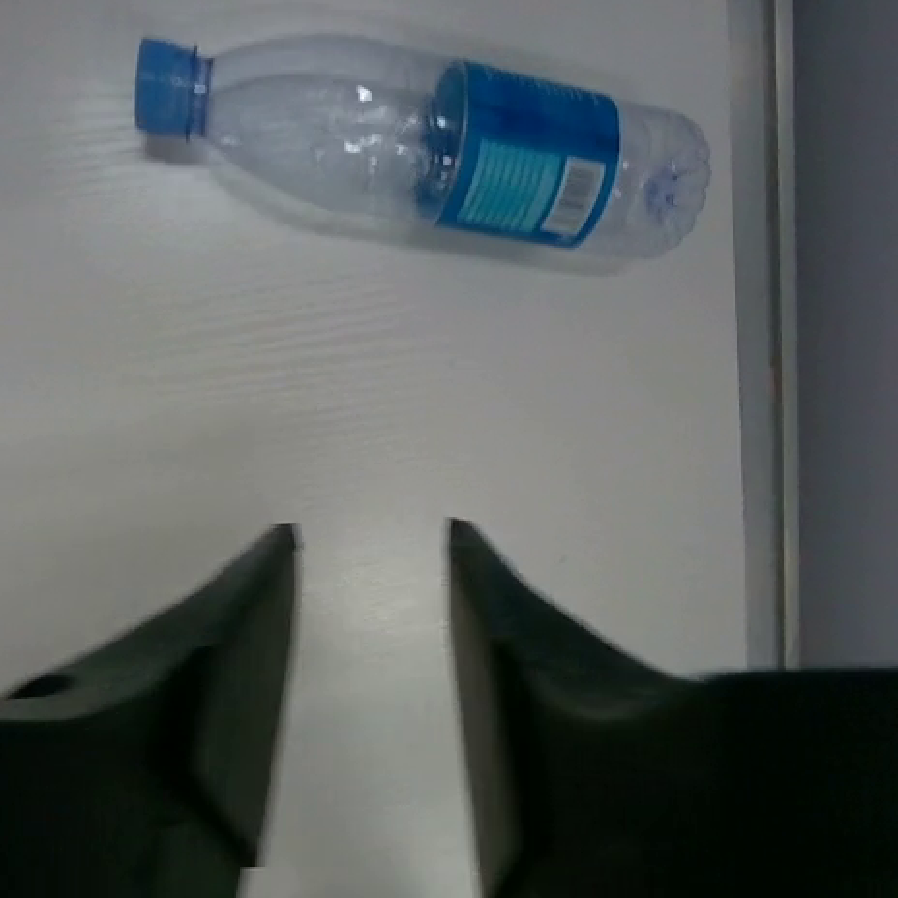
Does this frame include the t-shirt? No
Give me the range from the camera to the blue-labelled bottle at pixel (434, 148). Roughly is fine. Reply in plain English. The distance between the lens and the blue-labelled bottle at pixel (434, 148) is 301 mm.
